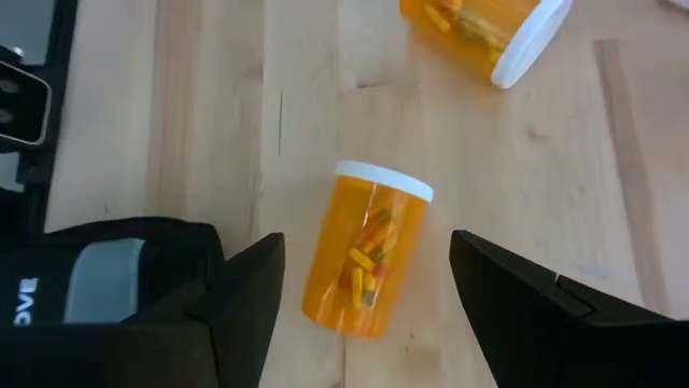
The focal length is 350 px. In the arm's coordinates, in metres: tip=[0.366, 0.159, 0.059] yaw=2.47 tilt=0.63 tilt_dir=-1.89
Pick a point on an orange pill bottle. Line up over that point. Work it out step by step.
Orange pill bottle: pixel (362, 253)
Where the gripper would land: (392, 258)
Gap right in the picture ≈ -0.013 m
Gap up in the picture ≈ 0.001 m
Picture right, in the arm's axes = (cos(yaw), sin(yaw)) = (cos(2.47), sin(2.47)) = (-0.783, 0.622)
Picture up, in the arm's axes = (-sin(yaw), cos(yaw)) = (-0.622, -0.783)
Move = gap right × picture right + gap up × picture up = -0.013 × (-0.783, 0.622) + 0.001 × (-0.622, -0.783) = (0.010, -0.009) m
New position = tip + move = (0.366, 0.159) + (0.010, -0.009) = (0.376, 0.150) m
Distance to move = √(0.010² + (-0.009)²) = 0.013 m
Lined up before the move (within 0.02 m)? 0.013 < 0.02, so yes
